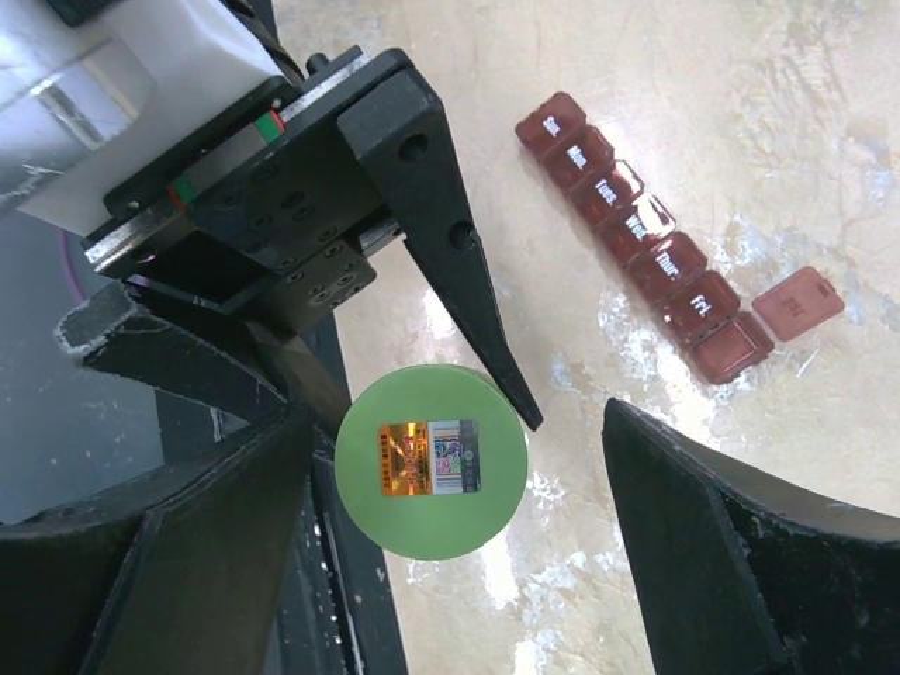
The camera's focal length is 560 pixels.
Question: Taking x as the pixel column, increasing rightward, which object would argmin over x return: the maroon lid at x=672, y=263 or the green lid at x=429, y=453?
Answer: the green lid

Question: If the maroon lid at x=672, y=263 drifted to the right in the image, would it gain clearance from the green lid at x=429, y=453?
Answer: yes

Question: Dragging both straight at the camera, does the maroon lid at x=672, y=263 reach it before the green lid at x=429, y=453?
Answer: no

